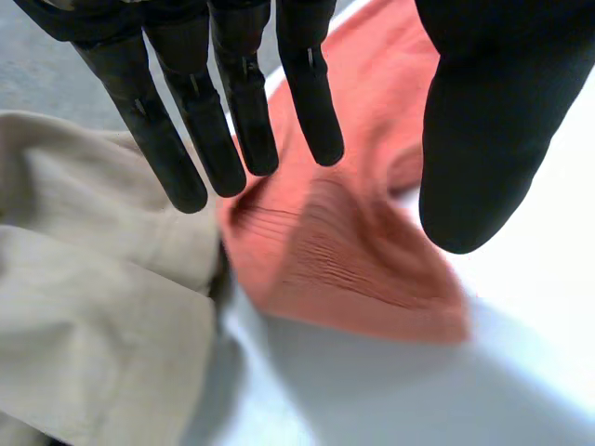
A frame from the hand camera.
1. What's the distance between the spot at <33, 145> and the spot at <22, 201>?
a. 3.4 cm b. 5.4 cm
a. 3.4 cm
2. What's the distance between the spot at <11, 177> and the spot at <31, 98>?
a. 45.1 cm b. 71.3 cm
a. 45.1 cm
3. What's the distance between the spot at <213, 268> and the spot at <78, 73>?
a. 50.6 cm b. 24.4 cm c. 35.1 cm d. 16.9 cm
a. 50.6 cm
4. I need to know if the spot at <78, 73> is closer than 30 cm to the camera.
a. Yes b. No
b. No
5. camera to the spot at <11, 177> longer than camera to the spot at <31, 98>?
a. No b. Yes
a. No
